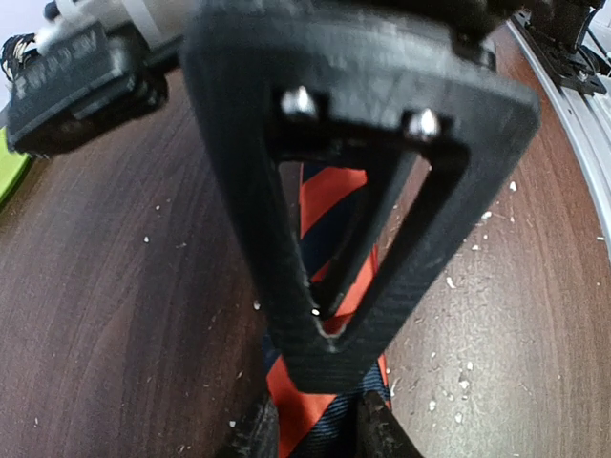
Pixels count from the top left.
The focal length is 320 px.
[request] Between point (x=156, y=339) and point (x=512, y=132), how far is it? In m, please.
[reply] They're about 0.159 metres apart.
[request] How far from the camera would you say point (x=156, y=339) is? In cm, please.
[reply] 13.8 centimetres or so.
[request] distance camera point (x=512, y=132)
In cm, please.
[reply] About 4.6 centimetres.
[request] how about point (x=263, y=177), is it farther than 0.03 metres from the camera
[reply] Yes
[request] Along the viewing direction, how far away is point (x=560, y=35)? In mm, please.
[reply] I'd say 225 millimetres.
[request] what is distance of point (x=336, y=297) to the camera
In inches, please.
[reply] Point (x=336, y=297) sits about 4.4 inches away.
